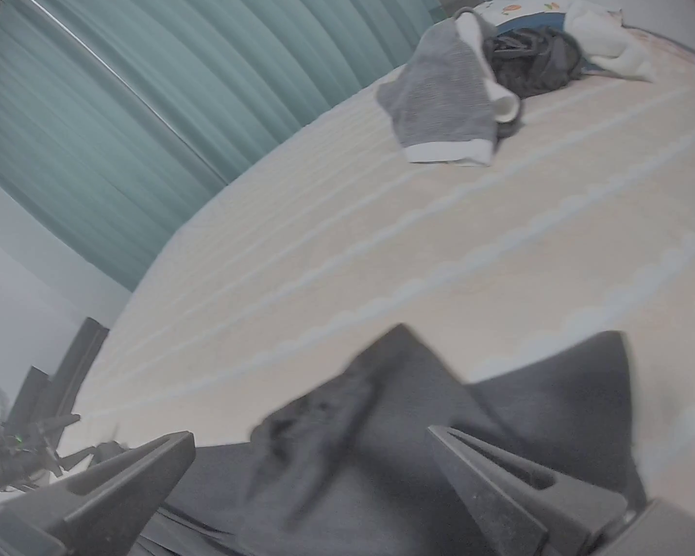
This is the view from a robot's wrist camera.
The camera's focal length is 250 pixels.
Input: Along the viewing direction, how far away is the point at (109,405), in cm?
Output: 34.2 centimeters
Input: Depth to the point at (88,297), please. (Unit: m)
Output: 1.492 meters
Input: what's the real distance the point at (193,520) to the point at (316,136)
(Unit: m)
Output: 0.866 meters
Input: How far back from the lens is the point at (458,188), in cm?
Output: 23.1 centimeters
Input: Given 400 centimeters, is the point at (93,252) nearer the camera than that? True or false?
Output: True
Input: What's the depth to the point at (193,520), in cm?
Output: 11.8 centimeters
